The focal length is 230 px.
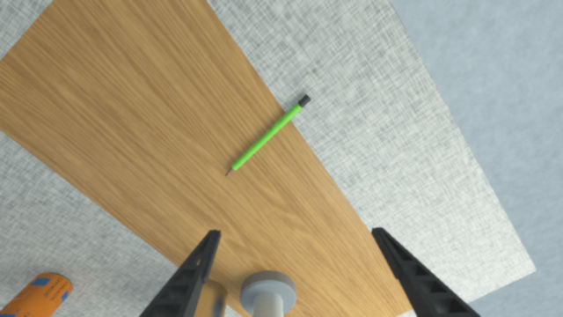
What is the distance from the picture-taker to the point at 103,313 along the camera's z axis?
396mm

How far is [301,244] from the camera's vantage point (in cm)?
34.4

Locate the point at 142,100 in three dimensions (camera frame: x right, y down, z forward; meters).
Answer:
(-0.150, -0.062, 0.251)

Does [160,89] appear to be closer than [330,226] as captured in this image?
Yes

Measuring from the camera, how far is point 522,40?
3.429ft

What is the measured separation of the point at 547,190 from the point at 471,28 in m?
1.15

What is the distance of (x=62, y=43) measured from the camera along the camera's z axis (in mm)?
226

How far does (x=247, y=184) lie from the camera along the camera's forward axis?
298 mm

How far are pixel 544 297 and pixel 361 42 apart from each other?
9.231 feet

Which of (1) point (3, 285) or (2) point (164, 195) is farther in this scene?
(1) point (3, 285)

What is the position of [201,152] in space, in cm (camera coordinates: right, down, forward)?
(-9.6, -0.7, 27.8)

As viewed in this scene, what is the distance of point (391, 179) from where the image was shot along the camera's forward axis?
302mm

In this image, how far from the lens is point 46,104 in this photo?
0.25m

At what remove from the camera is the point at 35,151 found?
0.890ft

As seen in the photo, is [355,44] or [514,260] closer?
[355,44]

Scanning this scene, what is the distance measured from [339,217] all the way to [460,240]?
197mm

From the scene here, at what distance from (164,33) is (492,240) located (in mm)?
516

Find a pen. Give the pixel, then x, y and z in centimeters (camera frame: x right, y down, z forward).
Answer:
(269, 133), at (-1.3, -2.8, 26.2)
